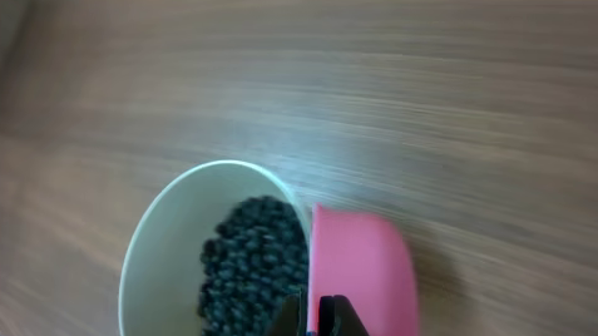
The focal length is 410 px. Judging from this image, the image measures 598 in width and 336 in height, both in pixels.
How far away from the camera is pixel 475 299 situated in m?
0.272

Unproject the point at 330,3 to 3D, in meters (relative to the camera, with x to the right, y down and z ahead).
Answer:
(0.032, -0.167, 0.408)

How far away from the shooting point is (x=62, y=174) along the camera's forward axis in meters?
0.584

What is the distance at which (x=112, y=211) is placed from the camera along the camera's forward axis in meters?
0.504

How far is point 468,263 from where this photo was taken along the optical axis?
28.0 centimetres

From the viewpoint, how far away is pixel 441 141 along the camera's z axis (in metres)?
0.312

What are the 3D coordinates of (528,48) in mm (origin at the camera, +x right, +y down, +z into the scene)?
(173, -90, 295)

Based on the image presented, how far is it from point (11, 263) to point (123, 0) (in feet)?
1.363

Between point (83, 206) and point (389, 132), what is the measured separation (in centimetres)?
41.5

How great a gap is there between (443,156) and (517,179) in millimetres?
55

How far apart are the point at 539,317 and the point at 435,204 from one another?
3.89 inches

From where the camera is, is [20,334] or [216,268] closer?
[216,268]

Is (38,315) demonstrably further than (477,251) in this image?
Yes

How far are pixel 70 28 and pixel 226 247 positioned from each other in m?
0.569

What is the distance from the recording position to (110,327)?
0.451 m

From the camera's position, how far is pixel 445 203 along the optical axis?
11.75 inches

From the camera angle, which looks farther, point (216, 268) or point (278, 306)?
point (216, 268)

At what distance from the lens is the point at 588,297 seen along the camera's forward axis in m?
0.239

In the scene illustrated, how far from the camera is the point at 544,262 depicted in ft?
0.839

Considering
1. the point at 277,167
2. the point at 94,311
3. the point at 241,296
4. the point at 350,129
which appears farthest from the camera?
the point at 94,311

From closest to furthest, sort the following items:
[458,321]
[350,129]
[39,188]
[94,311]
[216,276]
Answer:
[458,321] < [216,276] < [350,129] < [94,311] < [39,188]

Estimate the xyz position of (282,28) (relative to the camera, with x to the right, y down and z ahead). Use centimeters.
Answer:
(-1.7, -14.9, 43.3)

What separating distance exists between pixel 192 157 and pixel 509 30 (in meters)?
0.331
